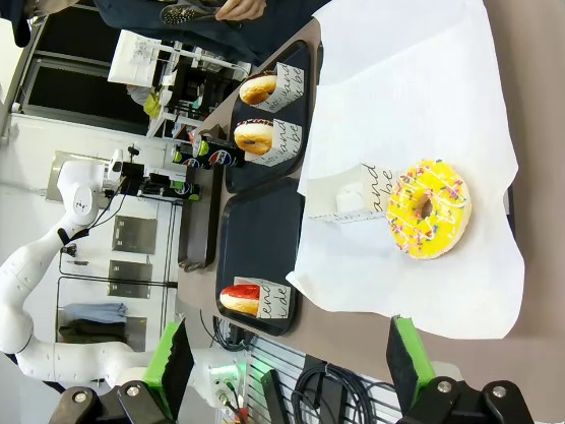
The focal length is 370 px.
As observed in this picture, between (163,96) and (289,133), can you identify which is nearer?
(289,133)

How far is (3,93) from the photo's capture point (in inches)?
106.84

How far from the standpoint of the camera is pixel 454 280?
0.311m

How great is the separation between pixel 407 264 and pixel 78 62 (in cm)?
419.9

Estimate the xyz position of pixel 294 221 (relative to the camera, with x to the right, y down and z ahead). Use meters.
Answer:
(0.018, 0.014, 0.569)

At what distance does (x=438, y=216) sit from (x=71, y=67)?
13.772 ft

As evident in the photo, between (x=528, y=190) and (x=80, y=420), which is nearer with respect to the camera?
(x=80, y=420)

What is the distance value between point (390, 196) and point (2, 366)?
407.4 centimetres

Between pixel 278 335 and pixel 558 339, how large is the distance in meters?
0.422

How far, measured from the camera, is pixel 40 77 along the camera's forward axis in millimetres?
3216

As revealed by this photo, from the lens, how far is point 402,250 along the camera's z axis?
0.341 meters

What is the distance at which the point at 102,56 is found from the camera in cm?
352.0

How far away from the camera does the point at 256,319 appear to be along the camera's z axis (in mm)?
647

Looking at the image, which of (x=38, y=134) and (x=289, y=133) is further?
(x=38, y=134)

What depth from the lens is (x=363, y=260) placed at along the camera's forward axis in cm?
41.3

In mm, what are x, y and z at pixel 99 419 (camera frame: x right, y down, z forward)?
(-49, 56, 80)

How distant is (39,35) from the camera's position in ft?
10.108
